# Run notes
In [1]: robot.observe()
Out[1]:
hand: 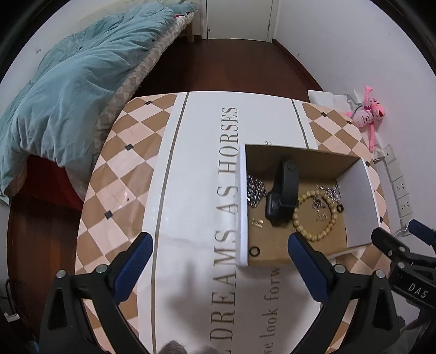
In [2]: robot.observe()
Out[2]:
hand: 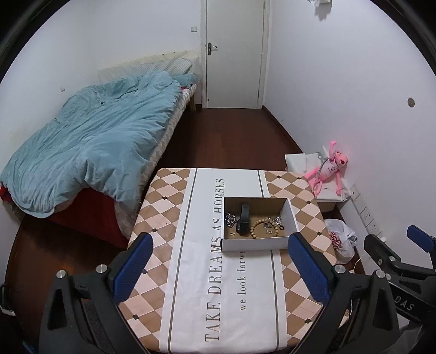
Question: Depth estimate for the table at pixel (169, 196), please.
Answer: The table at pixel (169, 196) is at a depth of 516 millimetres.

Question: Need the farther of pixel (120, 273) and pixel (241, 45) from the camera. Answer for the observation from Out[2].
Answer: Between pixel (120, 273) and pixel (241, 45), the greater distance from the camera belongs to pixel (241, 45).

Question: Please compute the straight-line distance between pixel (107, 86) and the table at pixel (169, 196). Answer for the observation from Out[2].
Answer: The Euclidean distance from pixel (107, 86) to the table at pixel (169, 196) measures 1914 millimetres.

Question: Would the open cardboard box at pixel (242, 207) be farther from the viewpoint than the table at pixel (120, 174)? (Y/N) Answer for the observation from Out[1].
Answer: N

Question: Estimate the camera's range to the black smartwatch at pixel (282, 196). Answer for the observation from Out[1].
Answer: In camera coordinates, the black smartwatch at pixel (282, 196) has a depth of 170 millimetres.

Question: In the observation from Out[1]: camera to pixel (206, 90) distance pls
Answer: Pixel (206, 90) appears at a camera distance of 1014 millimetres.

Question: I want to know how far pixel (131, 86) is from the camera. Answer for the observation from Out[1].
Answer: Pixel (131, 86) lies at roughly 391 millimetres from the camera.

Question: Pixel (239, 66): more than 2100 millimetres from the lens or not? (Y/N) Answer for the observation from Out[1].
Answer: N

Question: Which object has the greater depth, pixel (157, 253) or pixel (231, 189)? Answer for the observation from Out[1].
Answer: Between pixel (157, 253) and pixel (231, 189), the one lying at greater depth is pixel (231, 189).

